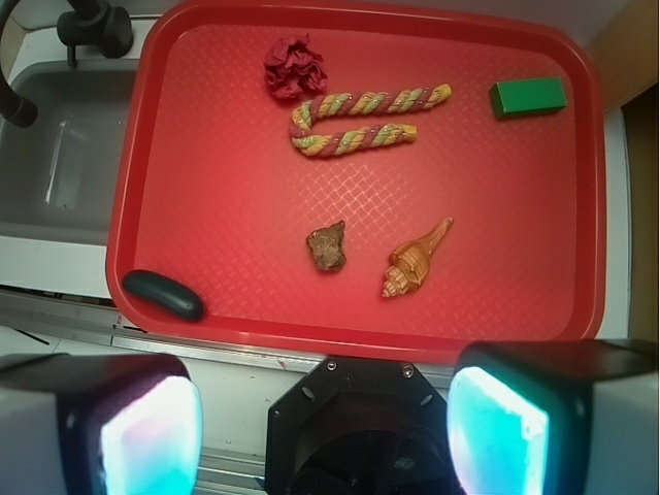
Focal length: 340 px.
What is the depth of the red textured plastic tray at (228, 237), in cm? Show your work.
Real size: about 40.6 cm
Opposite edges: (122, 157), (604, 202)
Size in pixels = sqrt((604 - 122)^2 + (202 - 157)^2) = 484 px
Distance from the camera = focal length * real size / size in pixels = 340 * 40.6 / 484 = 28.5 cm
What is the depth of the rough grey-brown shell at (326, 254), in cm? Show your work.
Real size: about 3.5 cm
Opposite edges: (325, 227), (327, 272)
Size in pixels = sqrt((327 - 325)^2 + (272 - 227)^2) = 45 px
Distance from the camera = focal length * real size / size in pixels = 340 * 3.5 / 45 = 26.4 cm
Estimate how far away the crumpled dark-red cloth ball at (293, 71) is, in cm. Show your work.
Real size: about 4.7 cm
Opposite edges: (287, 38), (299, 97)
Size in pixels = sqrt((299 - 287)^2 + (97 - 38)^2) = 60 px
Distance from the camera = focal length * real size / size in pixels = 340 * 4.7 / 60 = 26.6 cm
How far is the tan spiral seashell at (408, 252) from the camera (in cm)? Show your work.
Real size: about 2.7 cm
Opposite edges: (397, 247), (429, 263)
Size in pixels = sqrt((429 - 397)^2 + (263 - 247)^2) = 36 px
Distance from the camera = focal length * real size / size in pixels = 340 * 2.7 / 36 = 25.5 cm
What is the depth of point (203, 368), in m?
0.285
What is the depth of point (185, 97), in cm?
29.8
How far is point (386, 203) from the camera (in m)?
0.280
